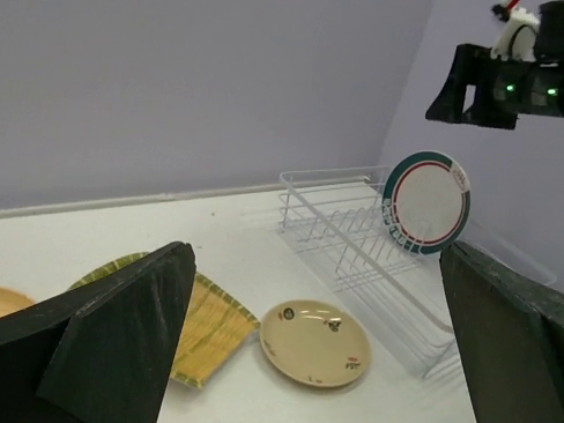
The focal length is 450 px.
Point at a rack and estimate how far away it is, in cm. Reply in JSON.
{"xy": [390, 286], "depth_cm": 77.3}
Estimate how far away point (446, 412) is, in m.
0.57
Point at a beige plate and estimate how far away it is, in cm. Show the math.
Position in the image: (314, 342)
Opposite edges: (261, 343), (369, 343)
Apparent size = 369 - 261 = 108 px
Real size ≈ 15.0 cm
Depth = focal length · real size / apparent size = 450 · 15.0 / 108 = 62.5 cm
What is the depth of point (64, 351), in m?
0.08
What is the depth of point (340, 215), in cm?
94.9
